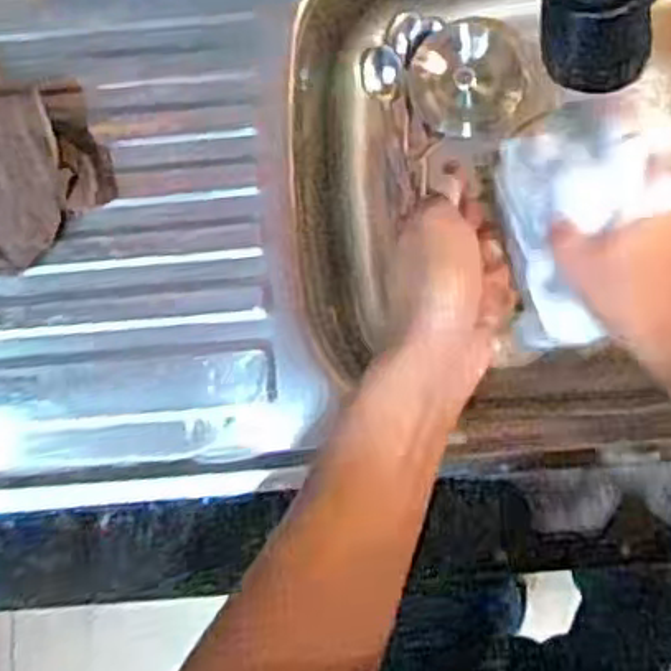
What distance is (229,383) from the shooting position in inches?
25.39

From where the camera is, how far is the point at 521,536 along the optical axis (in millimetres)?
607

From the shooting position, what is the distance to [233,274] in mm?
646

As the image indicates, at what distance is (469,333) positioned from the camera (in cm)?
47.3

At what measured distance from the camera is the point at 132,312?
0.654 m

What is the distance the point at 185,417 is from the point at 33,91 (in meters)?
0.229

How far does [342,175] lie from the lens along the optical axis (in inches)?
28.19

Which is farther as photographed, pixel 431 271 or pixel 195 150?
pixel 195 150

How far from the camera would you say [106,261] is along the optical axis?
652 millimetres

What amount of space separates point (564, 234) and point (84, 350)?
0.336 meters

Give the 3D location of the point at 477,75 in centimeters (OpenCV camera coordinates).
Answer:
(10.8, -19.9, 71.1)

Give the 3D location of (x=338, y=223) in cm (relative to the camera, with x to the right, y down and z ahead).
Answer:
(0.3, -8.4, 71.4)

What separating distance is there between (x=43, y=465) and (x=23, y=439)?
0.021m

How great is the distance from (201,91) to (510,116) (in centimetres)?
23.4

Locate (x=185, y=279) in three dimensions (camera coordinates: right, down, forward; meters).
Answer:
(-0.096, -0.039, 0.652)

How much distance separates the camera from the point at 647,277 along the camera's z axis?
459 millimetres

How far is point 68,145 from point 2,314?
119 millimetres

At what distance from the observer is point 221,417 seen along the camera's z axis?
652 mm

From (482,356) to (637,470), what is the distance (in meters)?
0.171
